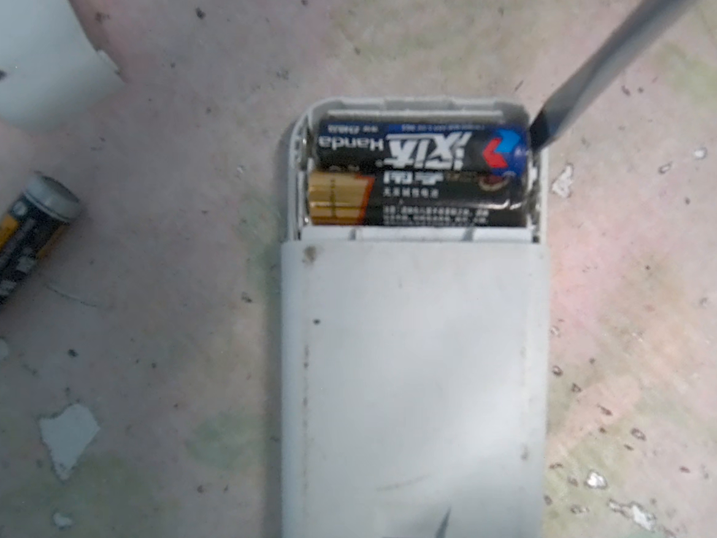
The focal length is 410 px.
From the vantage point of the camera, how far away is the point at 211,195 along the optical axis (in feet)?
0.344

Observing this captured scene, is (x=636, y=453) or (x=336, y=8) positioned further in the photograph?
(x=336, y=8)

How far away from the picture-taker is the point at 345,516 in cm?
7.5

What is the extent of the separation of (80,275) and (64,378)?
2.3cm

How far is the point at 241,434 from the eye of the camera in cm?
9.7

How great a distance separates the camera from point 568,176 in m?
0.094

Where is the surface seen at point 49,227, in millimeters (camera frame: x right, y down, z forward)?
(-66, -7, 102)

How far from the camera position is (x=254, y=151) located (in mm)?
105

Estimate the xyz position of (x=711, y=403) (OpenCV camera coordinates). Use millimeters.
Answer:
(81, 29, 83)

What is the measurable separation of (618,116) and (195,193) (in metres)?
0.099

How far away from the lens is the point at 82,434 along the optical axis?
0.102 m

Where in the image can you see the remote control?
(411, 383)

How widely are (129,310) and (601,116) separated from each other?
0.385 feet

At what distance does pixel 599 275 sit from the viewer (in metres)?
0.090

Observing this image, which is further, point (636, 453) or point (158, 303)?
point (158, 303)

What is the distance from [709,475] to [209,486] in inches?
4.63

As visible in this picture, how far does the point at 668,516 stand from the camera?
0.081 metres
